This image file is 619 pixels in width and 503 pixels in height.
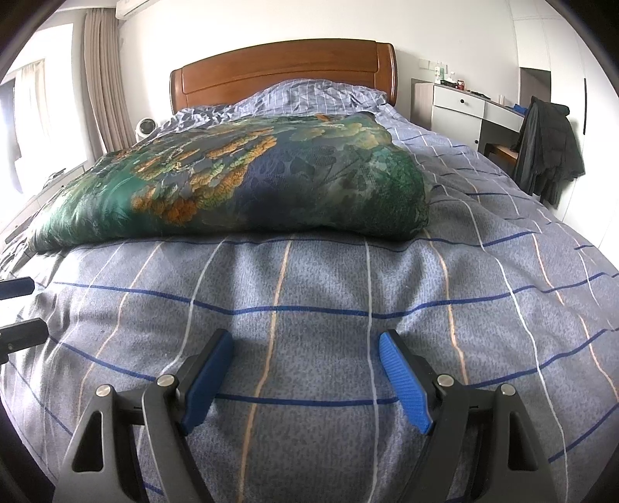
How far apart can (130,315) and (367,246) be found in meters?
0.153

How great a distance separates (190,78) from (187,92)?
13.2 centimetres

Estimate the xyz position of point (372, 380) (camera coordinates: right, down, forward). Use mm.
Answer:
(27, 46, 86)

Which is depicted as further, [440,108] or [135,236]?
[440,108]

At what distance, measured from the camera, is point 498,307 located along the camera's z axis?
3.93 inches

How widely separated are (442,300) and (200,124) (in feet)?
5.131

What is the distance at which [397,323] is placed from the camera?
0.352 feet

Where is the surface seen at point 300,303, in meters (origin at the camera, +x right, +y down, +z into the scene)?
(-0.002, 0.018, 0.114)

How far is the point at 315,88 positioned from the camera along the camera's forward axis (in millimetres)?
1164

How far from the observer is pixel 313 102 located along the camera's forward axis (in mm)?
1123

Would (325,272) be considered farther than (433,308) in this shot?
Yes

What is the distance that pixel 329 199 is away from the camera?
0.135 meters

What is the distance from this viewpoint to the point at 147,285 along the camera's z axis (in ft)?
0.418

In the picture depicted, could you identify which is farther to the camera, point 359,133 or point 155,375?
point 359,133

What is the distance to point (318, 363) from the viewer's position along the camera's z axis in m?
0.092

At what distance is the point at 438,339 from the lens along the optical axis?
9.5cm

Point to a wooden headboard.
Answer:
(286, 74)

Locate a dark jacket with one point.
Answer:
[546, 151]

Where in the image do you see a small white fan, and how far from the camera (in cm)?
[145,128], 156.4 cm

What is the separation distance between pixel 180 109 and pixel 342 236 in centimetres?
218.2
